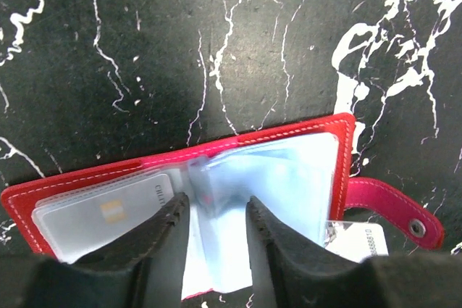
**Question:** Identify whether the red card holder seen at (311, 135) is left or right of the gripper in the image. Use a full sentence.
**Answer:** Relative to my fingers, the red card holder seen at (311, 135) is on my right.

**Question:** How much distance separates the camera from the red card holder seen at (311, 135) in centimetres? Use a full sentence.
**Answer:** Relative to the camera, the red card holder seen at (311, 135) sits at a depth of 14.6 centimetres.

